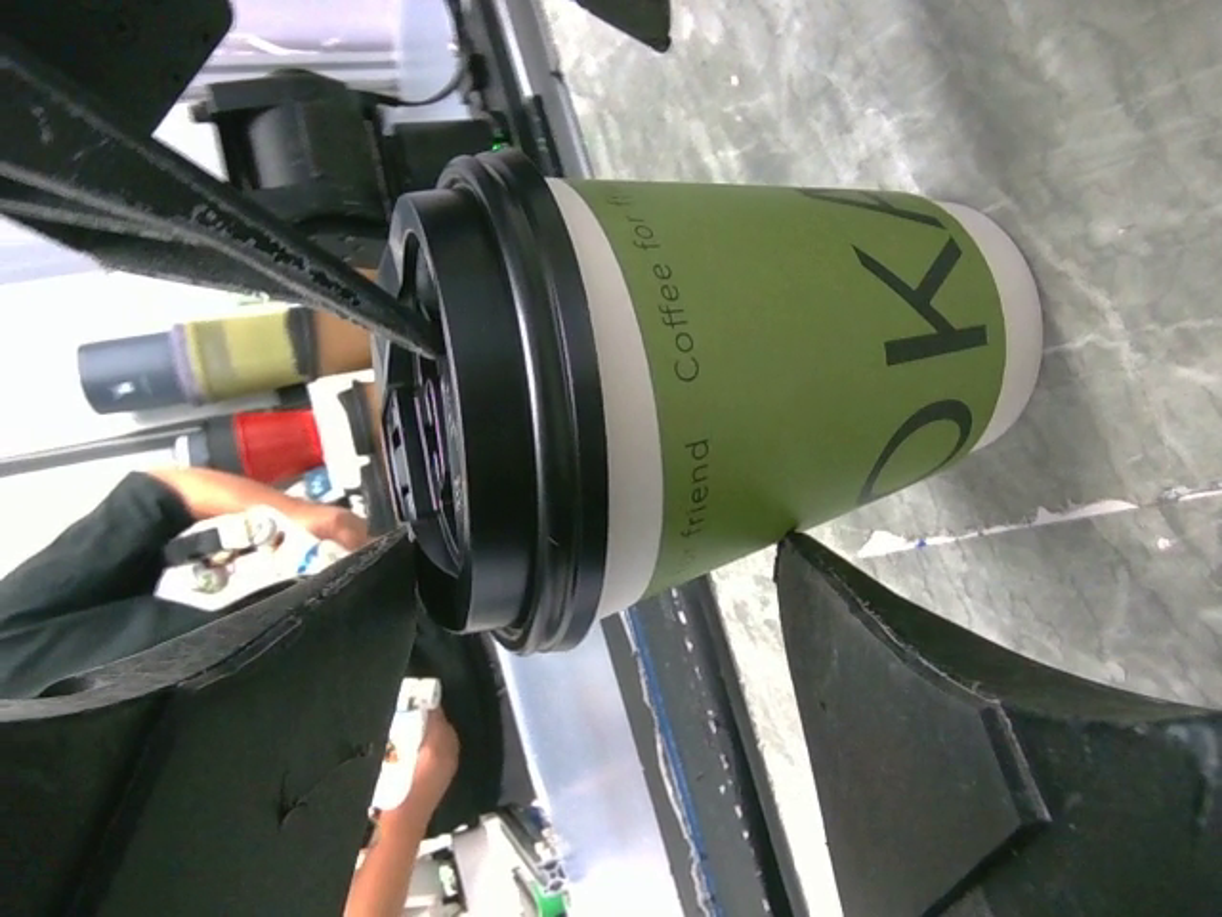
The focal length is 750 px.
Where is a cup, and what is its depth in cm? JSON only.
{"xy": [684, 373], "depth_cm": 11.1}
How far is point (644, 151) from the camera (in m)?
0.296
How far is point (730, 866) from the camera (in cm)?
36.1
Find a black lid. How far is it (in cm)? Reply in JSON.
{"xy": [493, 430], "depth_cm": 10.3}
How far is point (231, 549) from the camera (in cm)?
106.8
